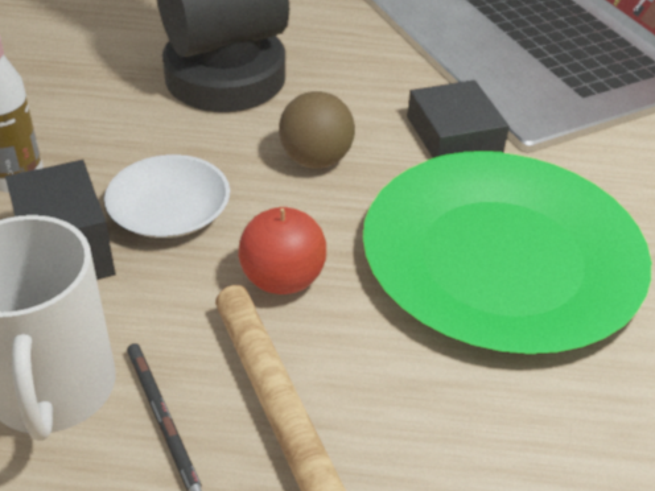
- which one is more distant the box at column 457, row 119 or the pen at column 167, row 425
= box
- What depth does the camera see the spot at pixel column 193, row 130 at? Use centimetres. Leave out the unit.
= 82.6
- Are the camera and the mug at column 41, row 334 more than 30 centimetres apart? Write 1 for yes and 0 for no.
= 1
- I'd like the distance from the camera to the spot at pixel column 555, row 269. Use centimetres. Leave out the unit.
= 70.3
- what depth is the spot at pixel column 177, row 259 at
Use centimetres. Leave out the unit.
= 70.6
- Tell me which of the spot at pixel column 437, row 13 and the spot at pixel column 66, row 198 sits nearer to the lens.
= spot at pixel column 66, row 198
- Distance of the mug at column 41, row 334 relative to the box at column 457, row 119? Use centimetres. Leave out the unit.
= 42.2
- What depth does the camera see the spot at pixel column 543, row 247 at? Use centimetres. Leave out the unit.
= 72.1
